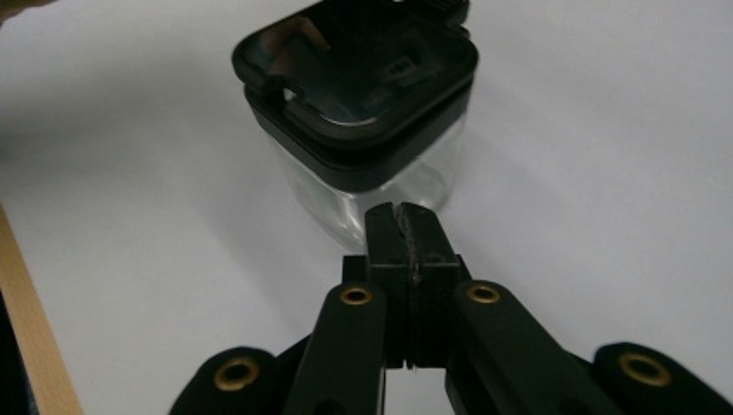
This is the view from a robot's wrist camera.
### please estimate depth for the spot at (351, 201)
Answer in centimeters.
About 13.2 centimeters.

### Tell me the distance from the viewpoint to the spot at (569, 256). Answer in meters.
That's 0.186 meters.

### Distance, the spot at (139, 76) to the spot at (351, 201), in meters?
It comes to 0.243 meters.

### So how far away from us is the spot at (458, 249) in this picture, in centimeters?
19.3 centimeters or so.

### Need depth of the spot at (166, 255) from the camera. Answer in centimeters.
The depth is 20.5 centimeters.

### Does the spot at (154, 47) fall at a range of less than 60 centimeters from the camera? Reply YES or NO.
YES.

